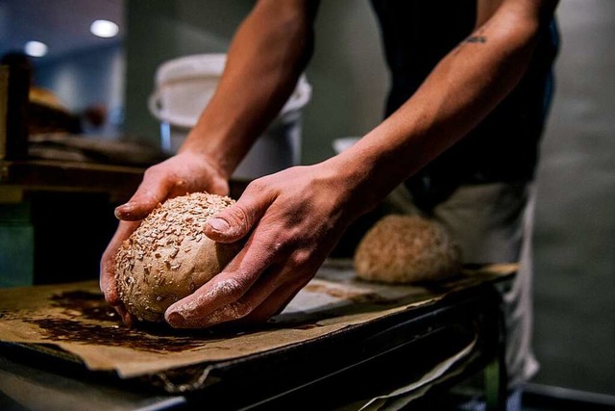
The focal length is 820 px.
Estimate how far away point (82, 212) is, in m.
1.11
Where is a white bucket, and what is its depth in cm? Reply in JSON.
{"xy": [195, 96], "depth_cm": 157.6}
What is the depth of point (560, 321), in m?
1.86
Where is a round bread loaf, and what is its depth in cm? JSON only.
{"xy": [170, 255], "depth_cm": 79.6}
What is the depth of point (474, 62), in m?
0.93
